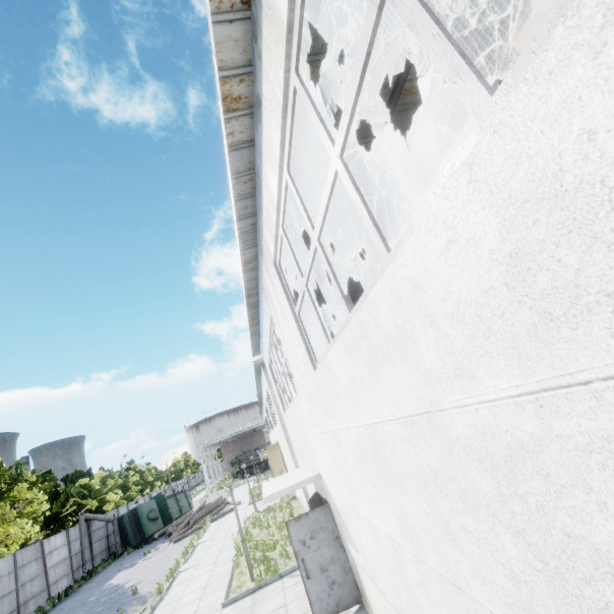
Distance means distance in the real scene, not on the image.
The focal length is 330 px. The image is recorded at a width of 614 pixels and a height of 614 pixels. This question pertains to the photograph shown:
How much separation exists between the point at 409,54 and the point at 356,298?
396 inches

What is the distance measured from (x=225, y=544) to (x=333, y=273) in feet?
67.3

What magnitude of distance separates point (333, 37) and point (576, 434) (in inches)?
180

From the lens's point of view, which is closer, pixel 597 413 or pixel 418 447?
pixel 597 413

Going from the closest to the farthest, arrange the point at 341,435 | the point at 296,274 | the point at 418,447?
1. the point at 418,447
2. the point at 341,435
3. the point at 296,274

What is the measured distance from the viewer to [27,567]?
66.2 feet

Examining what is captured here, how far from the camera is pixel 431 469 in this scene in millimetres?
2387

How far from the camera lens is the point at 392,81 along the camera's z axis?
4856 mm

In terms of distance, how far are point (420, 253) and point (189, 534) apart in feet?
101

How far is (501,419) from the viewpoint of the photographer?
1.56 metres

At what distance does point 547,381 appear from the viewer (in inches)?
49.7

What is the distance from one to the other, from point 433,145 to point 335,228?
8.74ft

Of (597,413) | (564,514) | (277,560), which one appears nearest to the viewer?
(597,413)

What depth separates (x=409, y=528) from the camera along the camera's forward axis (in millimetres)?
3184

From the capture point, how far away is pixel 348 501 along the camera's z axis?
571 cm

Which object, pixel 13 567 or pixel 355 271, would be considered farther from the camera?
pixel 13 567

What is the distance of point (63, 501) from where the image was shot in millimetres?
30754

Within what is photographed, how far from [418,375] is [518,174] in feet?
4.60

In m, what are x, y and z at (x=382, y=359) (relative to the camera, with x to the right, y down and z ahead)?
(0.63, 0.43, 2.66)

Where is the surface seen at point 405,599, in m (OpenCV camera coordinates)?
(1.25, 3.72, 4.04)

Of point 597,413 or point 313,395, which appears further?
point 313,395

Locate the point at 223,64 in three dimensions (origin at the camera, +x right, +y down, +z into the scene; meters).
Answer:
(-0.91, -2.62, 3.59)

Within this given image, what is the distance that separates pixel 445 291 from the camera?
66.4 inches
